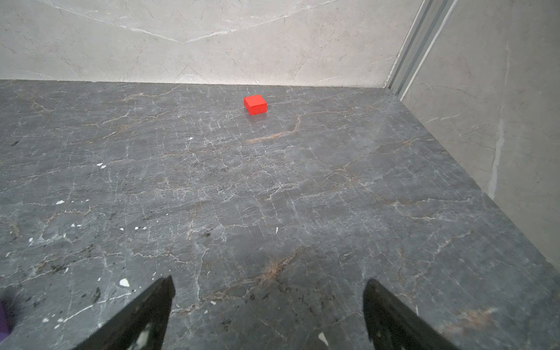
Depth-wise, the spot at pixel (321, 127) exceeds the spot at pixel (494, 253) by 11.9 cm.
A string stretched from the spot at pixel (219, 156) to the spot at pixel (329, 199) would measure 14.8 cm.
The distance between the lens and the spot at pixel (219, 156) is 26.1 cm.
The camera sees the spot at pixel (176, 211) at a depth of 20.6 cm.
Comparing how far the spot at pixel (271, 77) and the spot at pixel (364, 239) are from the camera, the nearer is the spot at pixel (364, 239).
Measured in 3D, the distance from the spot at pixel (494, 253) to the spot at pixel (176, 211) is 32.1 cm.
